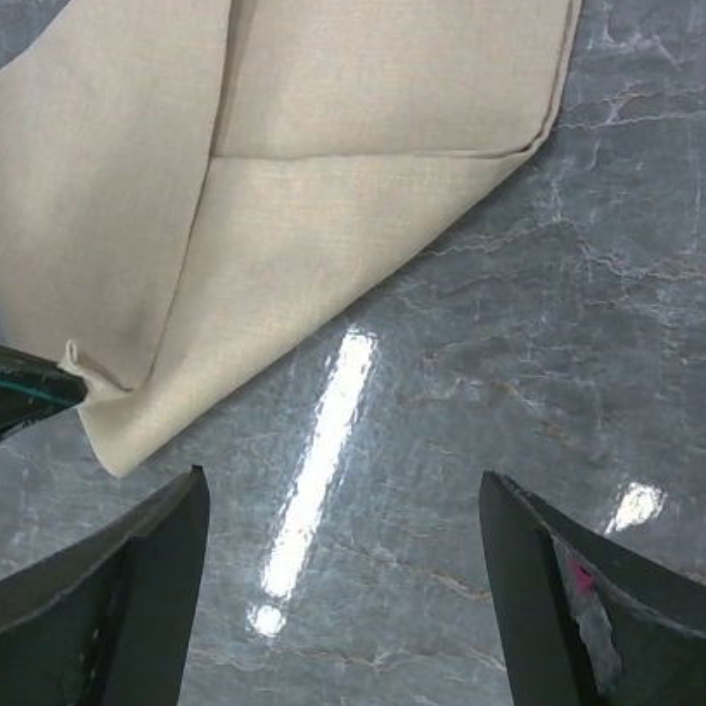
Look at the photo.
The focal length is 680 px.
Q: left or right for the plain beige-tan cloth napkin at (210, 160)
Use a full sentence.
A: With the gripper as reference, the plain beige-tan cloth napkin sits to the left.
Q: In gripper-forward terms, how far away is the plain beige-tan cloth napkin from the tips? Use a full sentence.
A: The gripper's remaining advance to be level with the plain beige-tan cloth napkin is 8.6in.
